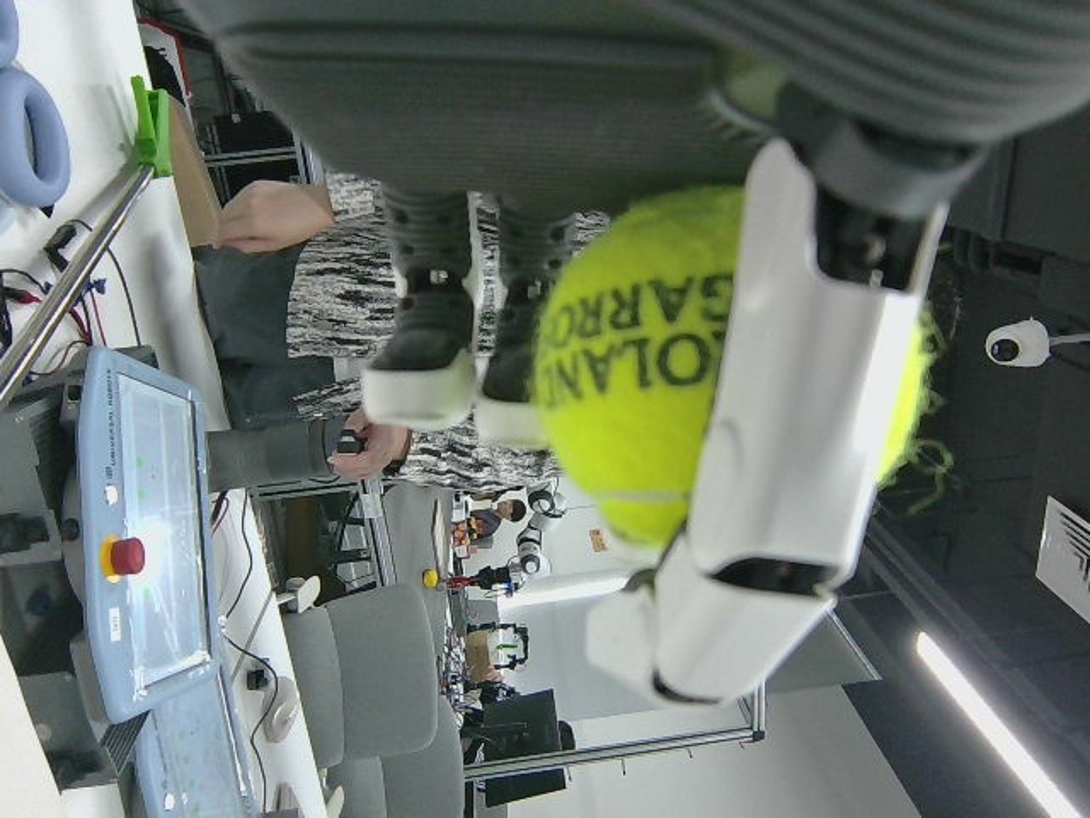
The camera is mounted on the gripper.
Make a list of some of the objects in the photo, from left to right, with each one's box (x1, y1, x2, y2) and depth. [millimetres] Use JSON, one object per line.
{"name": "metal rod", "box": [0, 167, 153, 411], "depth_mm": 613}
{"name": "green plastic clamp", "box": [131, 77, 172, 179], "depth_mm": 957}
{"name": "gray office chair", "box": [283, 586, 438, 769], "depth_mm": 2107}

